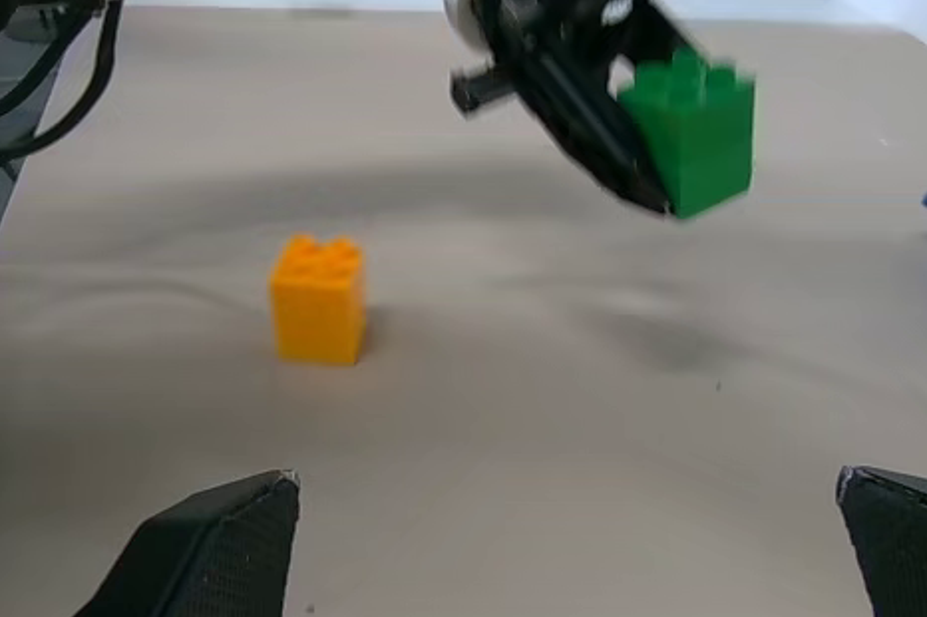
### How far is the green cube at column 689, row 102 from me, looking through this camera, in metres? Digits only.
0.263

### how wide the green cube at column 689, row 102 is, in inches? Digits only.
1.6

